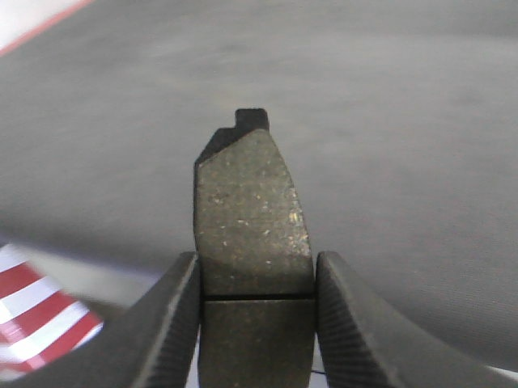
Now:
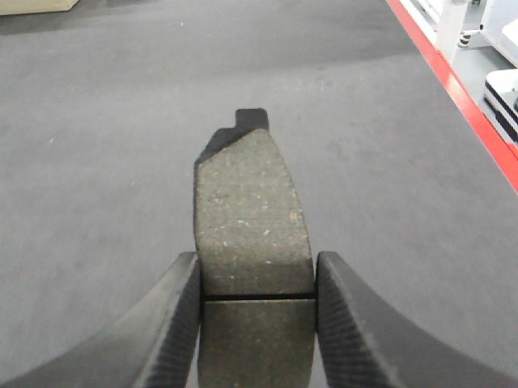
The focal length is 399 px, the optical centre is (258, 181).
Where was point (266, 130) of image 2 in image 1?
moved
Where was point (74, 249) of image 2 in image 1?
[314, 133]
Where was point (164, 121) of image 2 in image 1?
[378, 59]
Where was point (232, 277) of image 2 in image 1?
moved
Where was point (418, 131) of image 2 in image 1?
out of view
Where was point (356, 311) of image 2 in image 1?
on the gripper
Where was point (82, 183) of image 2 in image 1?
[314, 93]
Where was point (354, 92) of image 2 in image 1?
out of view
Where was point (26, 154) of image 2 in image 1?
[266, 68]
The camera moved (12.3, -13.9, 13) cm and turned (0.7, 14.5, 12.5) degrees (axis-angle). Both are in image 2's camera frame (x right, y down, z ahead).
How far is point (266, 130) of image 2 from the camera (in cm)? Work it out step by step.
Same point in image 1: it moved, so can't triangulate
Depth by eye ~ 14.5 cm
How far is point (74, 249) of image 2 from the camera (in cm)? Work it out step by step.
Same point in image 1: (314, 133)
Lens distortion: small
Without the rotation = (314, 133) rotated by (-0.7, -14.5, -12.5) degrees = (202, 138)
Shift in x = 202 - 74 = 128 px
Pixels from centre = 202 - 258 = -56 px
Depth = (focal length * move right - pixels from centre * move ahead) / shift = (399 * 12.3 - (-56) * 13) / 128 = (4907.7 - (-728)) / 128 = 5635.7 / 128 = 44.0 cm
